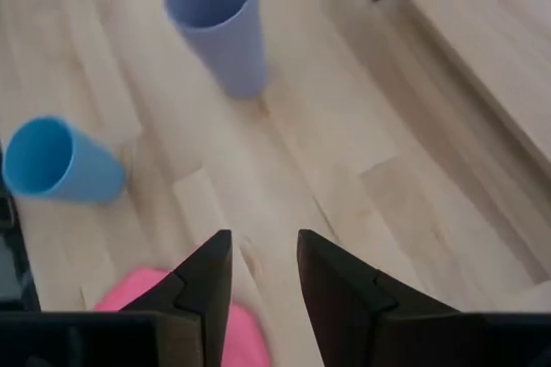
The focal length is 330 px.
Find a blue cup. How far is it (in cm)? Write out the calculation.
Location: (60, 156)
Edges: (60, 200), (68, 125)
Span in the image = sqrt((68 - 60)^2 + (200 - 125)^2) = 75 px
Physical span ≈ 7.5 cm
Depth = focal length * physical span / span in the image = 330 * 7.5 / 75 = 33.0 cm
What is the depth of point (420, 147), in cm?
32.1
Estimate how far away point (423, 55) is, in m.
0.340
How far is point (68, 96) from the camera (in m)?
0.435
